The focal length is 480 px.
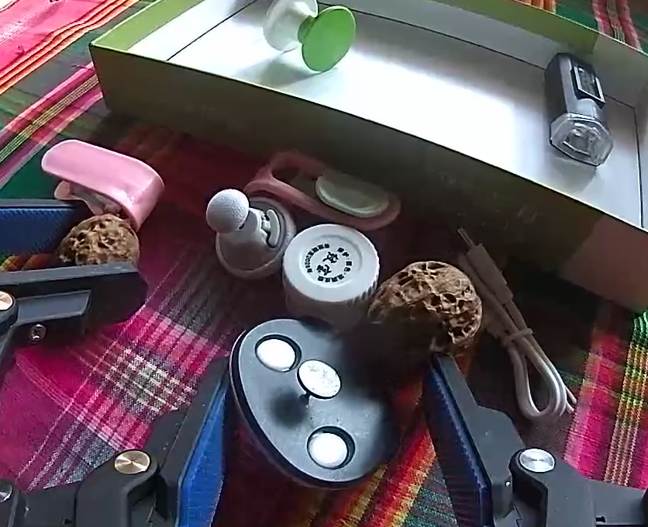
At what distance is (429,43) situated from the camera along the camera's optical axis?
238 mm

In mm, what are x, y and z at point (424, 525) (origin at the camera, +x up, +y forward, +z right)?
(-67, 107, 25)

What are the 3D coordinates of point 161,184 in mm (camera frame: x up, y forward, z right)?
(27, 154, -55)

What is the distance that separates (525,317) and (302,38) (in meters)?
0.153

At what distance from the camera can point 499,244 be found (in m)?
0.152

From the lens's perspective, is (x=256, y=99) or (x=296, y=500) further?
(x=256, y=99)

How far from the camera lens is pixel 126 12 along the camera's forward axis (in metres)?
0.269

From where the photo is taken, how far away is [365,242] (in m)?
0.135

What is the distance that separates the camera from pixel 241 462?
0.115 metres

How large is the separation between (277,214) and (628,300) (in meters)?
0.123

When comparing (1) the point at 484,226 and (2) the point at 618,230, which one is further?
(1) the point at 484,226

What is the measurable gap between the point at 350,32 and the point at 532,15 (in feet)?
0.329

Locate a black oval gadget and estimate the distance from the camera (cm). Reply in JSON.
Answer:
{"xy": [313, 401], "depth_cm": 10.8}

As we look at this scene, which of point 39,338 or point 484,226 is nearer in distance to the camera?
point 39,338

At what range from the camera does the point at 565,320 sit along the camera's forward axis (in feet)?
0.465

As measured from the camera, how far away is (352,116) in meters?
0.141

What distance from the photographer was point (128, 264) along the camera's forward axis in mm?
127

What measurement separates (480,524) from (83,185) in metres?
0.146
